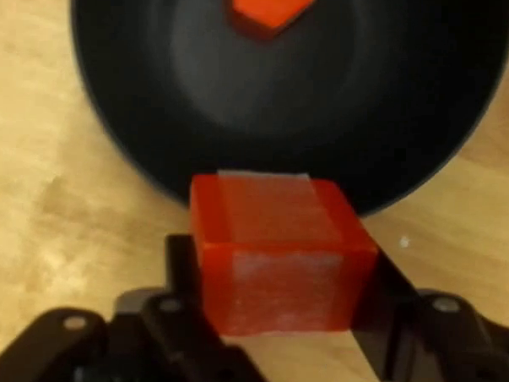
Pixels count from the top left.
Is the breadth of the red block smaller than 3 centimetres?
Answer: No
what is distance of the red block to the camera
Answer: Approximately 15 centimetres
